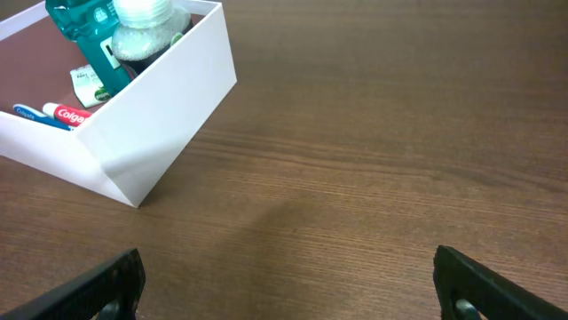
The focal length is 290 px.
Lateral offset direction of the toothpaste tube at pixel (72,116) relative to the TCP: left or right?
Left.

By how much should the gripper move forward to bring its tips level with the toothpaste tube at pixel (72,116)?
21.4 cm.

